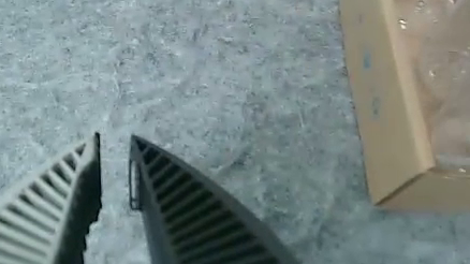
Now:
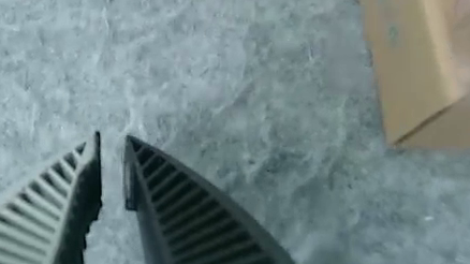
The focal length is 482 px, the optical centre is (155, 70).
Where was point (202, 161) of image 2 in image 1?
hidden
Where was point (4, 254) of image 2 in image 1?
on the gripper
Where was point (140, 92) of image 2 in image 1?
hidden
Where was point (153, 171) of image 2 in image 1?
on the gripper
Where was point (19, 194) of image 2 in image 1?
on the gripper
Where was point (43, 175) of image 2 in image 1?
on the gripper
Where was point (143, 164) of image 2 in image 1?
on the gripper
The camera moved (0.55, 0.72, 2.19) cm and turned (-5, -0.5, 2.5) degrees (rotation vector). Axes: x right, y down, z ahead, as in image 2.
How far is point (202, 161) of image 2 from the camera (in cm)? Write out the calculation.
In image 1: hidden, so can't triangulate
Depth by eye ≈ 20.1 cm
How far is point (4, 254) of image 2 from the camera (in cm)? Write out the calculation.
In image 1: it moves with the camera, so can't triangulate
Depth by eye ≈ 8.7 cm
